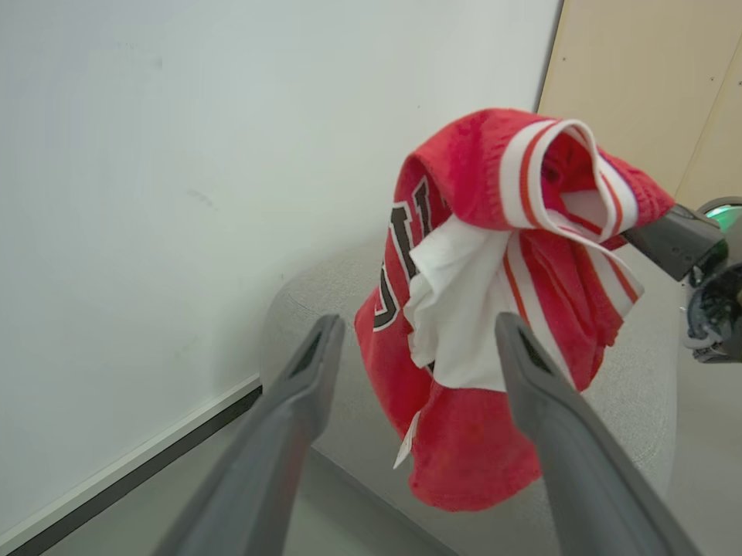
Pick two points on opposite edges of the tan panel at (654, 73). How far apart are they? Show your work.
True span ≈ 53.6 cm
Endpoints: (558, 35), (715, 98)
Apparent span = √((715 - 558)² + (98 - 35)²) = 169 px
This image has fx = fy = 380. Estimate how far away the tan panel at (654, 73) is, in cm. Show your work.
Depth = focal length × true span / apparent span = 380 × 53.6 / 169 = 120.5 cm
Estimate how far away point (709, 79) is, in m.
1.072
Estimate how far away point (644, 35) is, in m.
1.153
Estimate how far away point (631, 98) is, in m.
1.236
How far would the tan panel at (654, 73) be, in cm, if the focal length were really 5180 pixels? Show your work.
Depth = focal length × true span / apparent span = 5180 × 53.6 / 169 = 1642.9 cm
